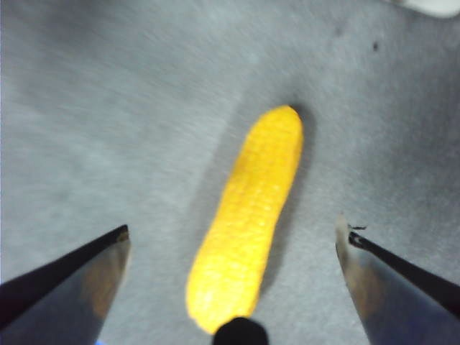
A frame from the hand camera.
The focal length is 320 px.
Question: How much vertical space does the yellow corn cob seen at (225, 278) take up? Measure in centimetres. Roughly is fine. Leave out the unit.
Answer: 4

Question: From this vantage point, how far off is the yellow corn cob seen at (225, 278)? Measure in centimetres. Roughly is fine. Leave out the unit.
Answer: 17

